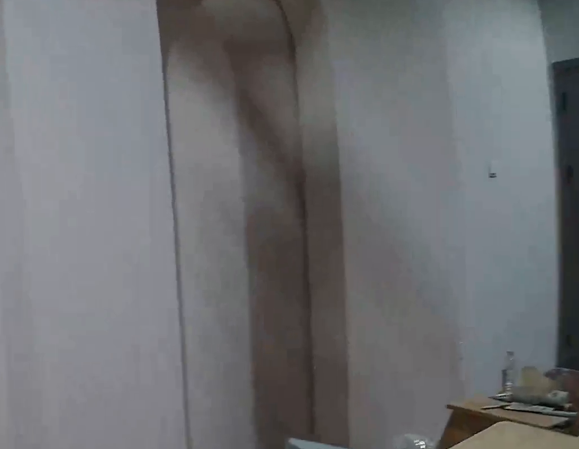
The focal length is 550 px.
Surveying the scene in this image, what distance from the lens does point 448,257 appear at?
2858 mm

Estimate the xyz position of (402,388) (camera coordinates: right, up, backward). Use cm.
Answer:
(52.1, -71.2, -254.7)

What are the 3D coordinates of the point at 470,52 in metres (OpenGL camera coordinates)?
(1.103, 1.032, -3.634)

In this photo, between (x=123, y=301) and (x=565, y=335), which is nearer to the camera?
(x=123, y=301)

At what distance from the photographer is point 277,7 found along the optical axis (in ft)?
7.825

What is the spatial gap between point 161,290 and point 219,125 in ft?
2.451

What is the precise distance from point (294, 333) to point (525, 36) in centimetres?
306.6

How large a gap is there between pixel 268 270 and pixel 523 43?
9.792 ft

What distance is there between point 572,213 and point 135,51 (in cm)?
368.7

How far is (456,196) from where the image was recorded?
2924mm

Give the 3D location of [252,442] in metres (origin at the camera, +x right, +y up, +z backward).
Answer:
(-0.108, -0.859, -2.159)

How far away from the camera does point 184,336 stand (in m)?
1.948

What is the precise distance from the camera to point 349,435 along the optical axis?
7.493 feet

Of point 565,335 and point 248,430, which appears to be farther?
point 565,335

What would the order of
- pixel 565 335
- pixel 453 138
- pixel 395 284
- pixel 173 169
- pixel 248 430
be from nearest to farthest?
pixel 173 169, pixel 248 430, pixel 395 284, pixel 453 138, pixel 565 335

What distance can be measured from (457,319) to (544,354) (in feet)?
5.715

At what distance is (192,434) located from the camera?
6.382 feet

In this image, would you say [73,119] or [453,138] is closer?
[73,119]

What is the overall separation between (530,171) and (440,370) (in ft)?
6.349

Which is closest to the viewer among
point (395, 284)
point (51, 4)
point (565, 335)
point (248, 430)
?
point (51, 4)

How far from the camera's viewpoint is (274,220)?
7.530 feet

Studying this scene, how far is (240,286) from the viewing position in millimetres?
2148

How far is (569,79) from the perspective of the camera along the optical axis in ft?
14.201
